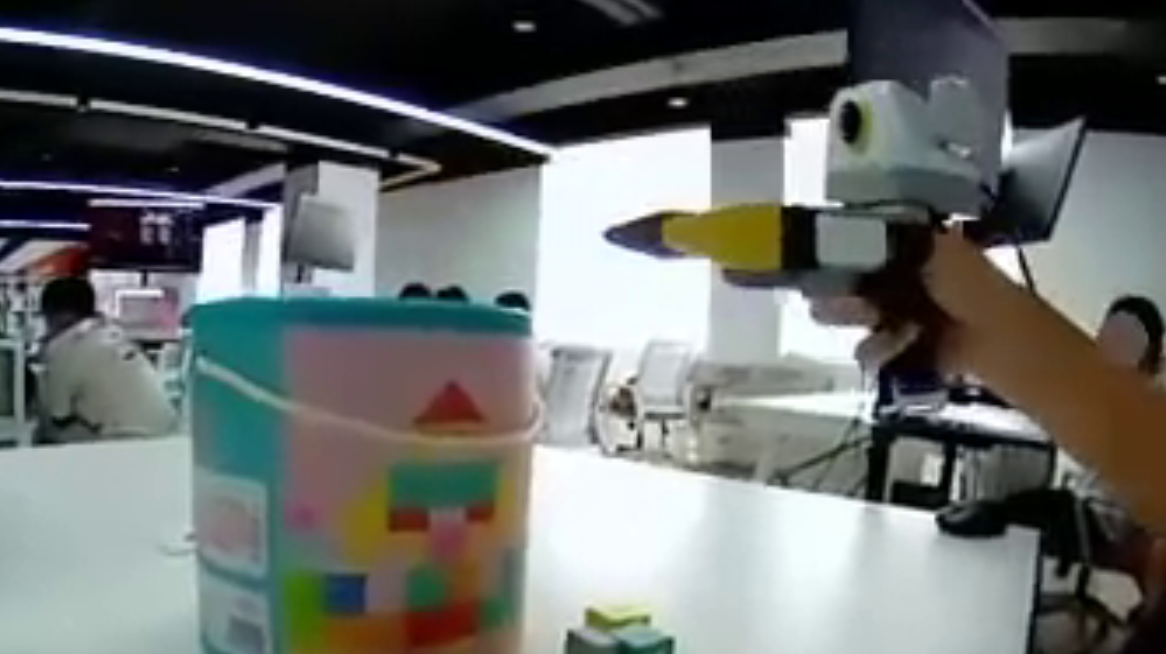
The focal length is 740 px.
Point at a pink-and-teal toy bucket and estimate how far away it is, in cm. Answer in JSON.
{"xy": [355, 424], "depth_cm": 32.8}
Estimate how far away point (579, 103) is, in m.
4.91
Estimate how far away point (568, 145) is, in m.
5.51
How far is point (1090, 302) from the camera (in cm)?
339.6
